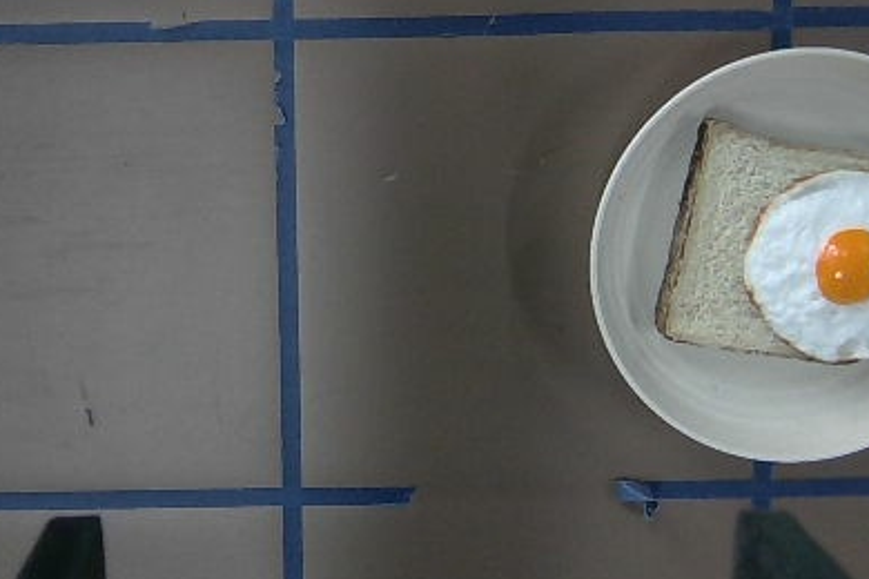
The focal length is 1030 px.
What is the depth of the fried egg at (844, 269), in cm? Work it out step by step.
Real size ≈ 9.2 cm
Endpoints: (844, 170), (844, 359)
Size in the image = 359 - 170 = 189 px
Distance = focal length × real size / size in the image = 1030 × 9.2 / 189 = 50.1 cm
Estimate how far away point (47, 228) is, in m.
0.516
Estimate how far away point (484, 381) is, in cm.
52.5
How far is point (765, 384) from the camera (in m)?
0.518
